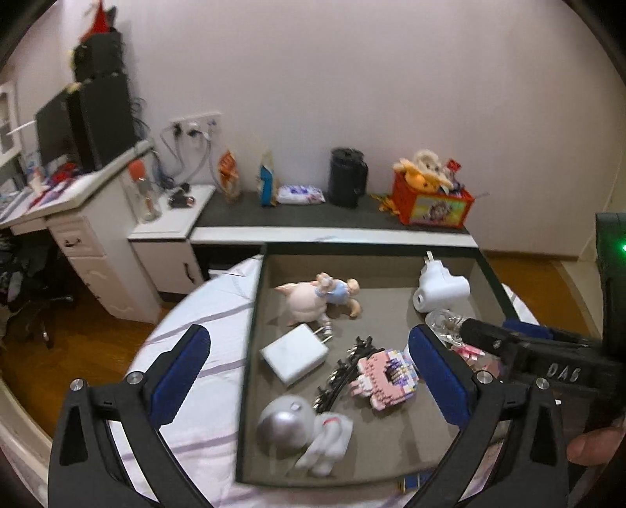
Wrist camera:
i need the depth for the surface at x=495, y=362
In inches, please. About 6.0 inches.
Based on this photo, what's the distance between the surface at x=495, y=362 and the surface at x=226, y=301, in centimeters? About 29.1 centimeters.
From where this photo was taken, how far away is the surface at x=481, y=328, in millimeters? About 125 millimeters.
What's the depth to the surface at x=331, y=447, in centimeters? About 12.1 centimeters.
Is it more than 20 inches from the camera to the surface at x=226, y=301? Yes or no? No.
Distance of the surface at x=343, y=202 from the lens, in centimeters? About 97.5 centimeters.
